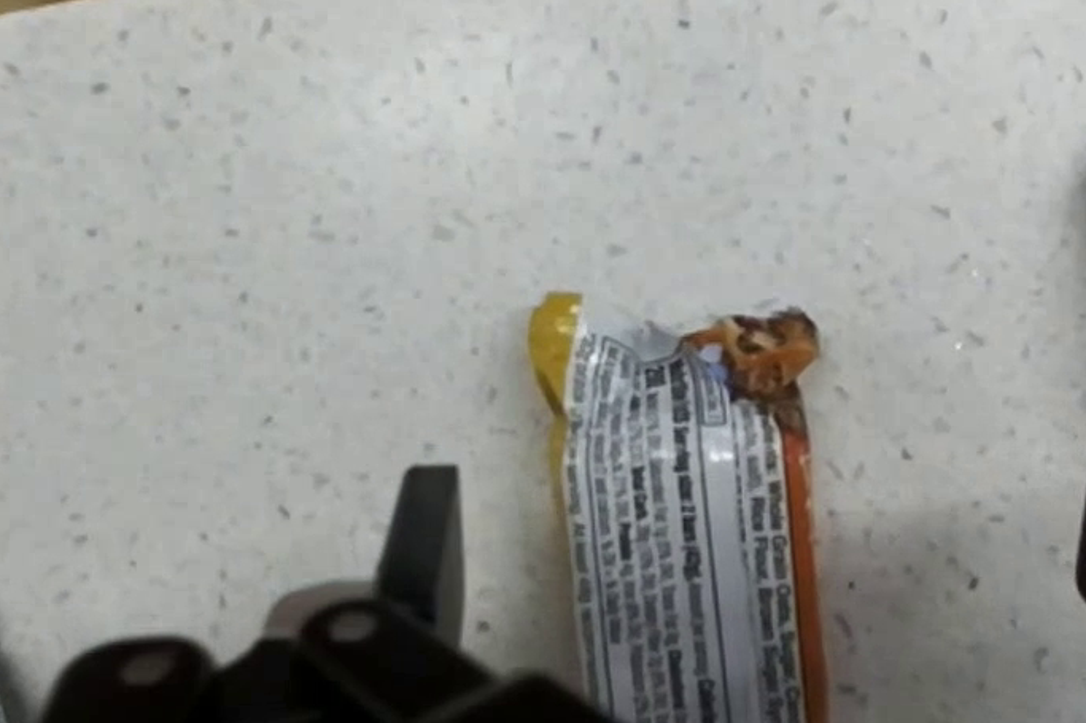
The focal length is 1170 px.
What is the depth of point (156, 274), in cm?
21.9
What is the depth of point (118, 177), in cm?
21.9
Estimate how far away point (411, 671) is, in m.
0.109
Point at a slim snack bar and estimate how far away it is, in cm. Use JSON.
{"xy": [681, 453], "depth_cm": 19.8}
